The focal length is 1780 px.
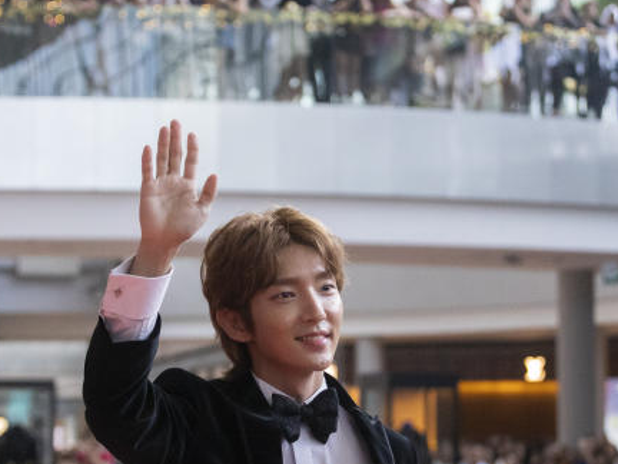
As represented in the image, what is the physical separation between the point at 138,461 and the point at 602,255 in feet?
56.6

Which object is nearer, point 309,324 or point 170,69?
point 309,324

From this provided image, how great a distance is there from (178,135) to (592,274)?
20376 millimetres

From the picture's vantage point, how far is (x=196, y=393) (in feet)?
8.83

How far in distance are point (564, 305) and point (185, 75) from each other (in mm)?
6916

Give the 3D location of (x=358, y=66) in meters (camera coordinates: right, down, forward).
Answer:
(0.50, -1.65, 17.95)

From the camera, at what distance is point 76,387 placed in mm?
47616

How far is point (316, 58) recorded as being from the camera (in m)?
17.9

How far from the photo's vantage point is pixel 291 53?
17846mm

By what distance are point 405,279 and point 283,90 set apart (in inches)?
493

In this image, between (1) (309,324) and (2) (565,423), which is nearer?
(1) (309,324)

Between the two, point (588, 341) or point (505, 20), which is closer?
point (505, 20)

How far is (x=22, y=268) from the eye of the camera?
39.1 m

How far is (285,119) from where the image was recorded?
17.8 metres

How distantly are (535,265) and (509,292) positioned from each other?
22.5 feet

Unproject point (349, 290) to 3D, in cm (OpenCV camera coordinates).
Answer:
(68, 97, 2973)

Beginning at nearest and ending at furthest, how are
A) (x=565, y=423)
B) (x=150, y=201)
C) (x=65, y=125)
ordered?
(x=150, y=201), (x=65, y=125), (x=565, y=423)

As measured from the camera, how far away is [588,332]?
2250cm

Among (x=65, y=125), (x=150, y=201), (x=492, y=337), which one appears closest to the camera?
(x=150, y=201)

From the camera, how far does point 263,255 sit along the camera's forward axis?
2.66 meters

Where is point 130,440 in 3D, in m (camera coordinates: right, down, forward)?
(-0.25, 0.29, 2.51)

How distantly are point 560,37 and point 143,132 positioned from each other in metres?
4.39

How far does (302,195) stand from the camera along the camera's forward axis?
59.8ft
